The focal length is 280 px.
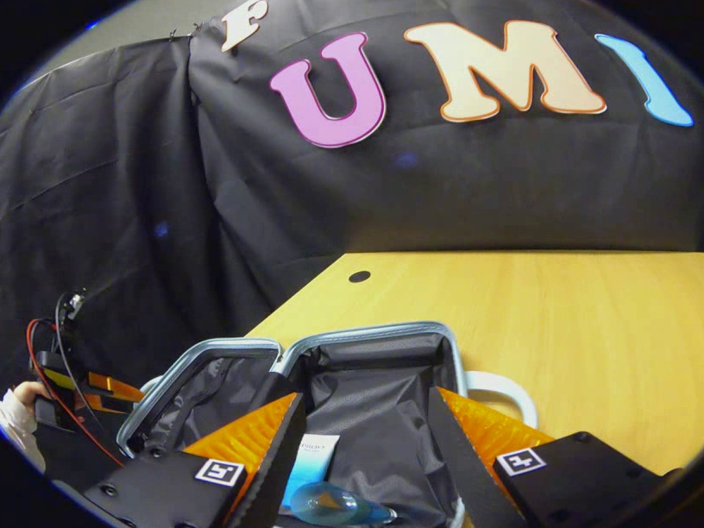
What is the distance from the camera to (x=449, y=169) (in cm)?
55.6

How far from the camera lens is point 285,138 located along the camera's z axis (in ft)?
2.353

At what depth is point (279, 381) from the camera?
0.300 metres

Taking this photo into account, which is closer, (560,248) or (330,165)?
(560,248)

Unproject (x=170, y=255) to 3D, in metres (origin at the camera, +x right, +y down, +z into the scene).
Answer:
(-0.621, -0.042, 0.807)

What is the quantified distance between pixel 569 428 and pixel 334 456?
0.271 m

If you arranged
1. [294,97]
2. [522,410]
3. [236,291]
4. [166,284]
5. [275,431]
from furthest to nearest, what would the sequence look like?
[236,291]
[166,284]
[294,97]
[522,410]
[275,431]

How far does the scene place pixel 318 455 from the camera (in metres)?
0.234

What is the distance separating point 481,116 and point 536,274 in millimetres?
387

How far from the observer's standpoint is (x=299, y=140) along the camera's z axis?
698 mm

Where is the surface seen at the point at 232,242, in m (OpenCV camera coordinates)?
(-0.482, -0.102, 1.052)

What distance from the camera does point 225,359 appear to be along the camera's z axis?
15.60 inches

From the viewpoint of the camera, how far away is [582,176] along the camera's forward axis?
402 mm

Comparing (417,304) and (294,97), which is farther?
(294,97)

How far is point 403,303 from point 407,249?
24.4 cm

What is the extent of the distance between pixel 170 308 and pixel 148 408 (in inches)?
23.74

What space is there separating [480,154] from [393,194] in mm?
239

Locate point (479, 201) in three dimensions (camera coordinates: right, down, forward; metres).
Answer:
(0.280, -0.161, 0.560)

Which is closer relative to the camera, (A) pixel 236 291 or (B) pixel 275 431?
(B) pixel 275 431

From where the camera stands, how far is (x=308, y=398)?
327 mm

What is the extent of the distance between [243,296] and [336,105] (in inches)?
34.31

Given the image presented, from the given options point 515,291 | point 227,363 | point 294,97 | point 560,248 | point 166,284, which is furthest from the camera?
point 166,284

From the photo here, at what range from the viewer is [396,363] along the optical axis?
0.343 metres
